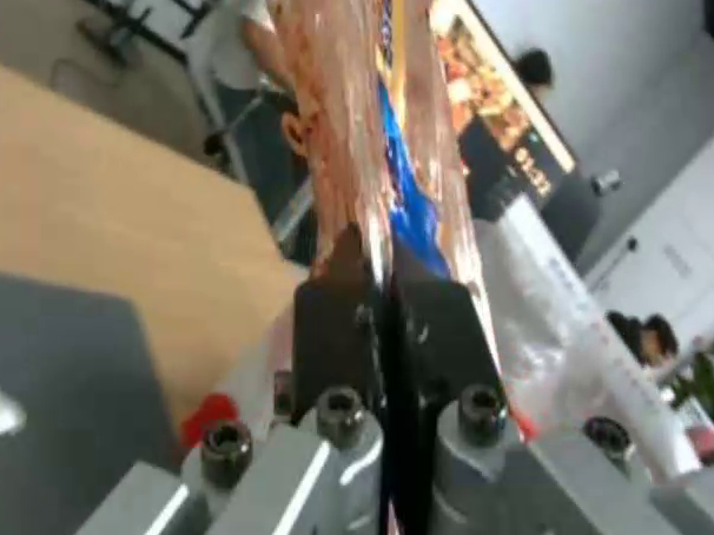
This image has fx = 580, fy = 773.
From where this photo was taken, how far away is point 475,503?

I'd say 96 millimeters.

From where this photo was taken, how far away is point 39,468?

I'd say 402 millimeters.

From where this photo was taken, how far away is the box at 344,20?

I'd say 129 millimeters.

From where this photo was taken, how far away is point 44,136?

I'd say 634 millimeters.

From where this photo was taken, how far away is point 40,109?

I'd say 655 millimeters.

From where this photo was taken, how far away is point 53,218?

I'd say 571 millimeters.

